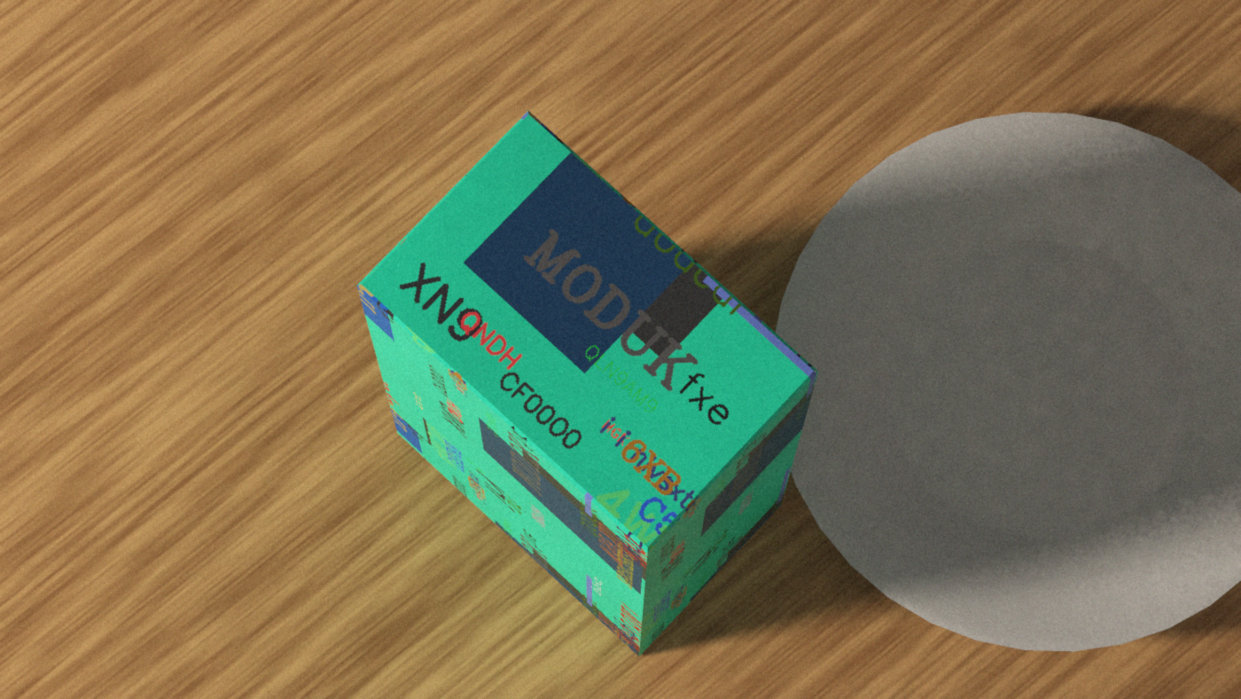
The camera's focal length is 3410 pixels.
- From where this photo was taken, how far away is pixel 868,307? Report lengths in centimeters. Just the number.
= 96.1
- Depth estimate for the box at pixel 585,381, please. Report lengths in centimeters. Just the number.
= 79.3
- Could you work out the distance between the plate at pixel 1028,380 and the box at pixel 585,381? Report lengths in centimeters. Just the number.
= 21.0
